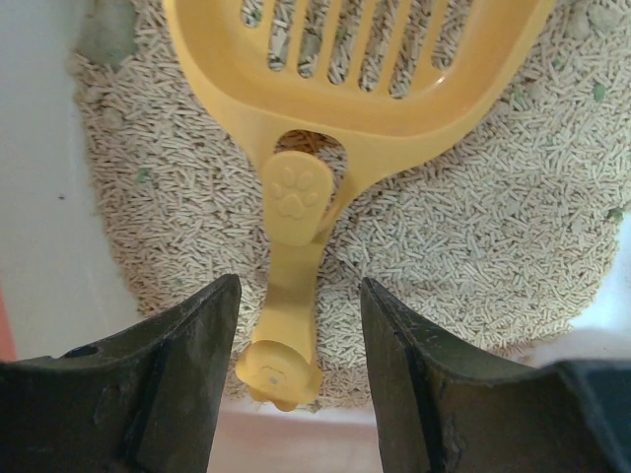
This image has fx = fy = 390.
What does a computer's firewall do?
It monitors network traffic and blocks connections that its rules don't allow.
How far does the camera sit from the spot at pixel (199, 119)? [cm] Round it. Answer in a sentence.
From the lens, the spot at pixel (199, 119) is about 14 cm away.
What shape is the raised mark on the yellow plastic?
A paw print
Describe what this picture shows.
Two dark gripper fingers are open around the handle of a yellow slotted scoop lying on pale pellet litter in a light-coloured tray.
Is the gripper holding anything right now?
No, its two dark fingers are open on either side of a handle without gripping it.
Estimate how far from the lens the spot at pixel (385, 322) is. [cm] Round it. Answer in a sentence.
The camera depth at the spot at pixel (385, 322) is 11 cm.
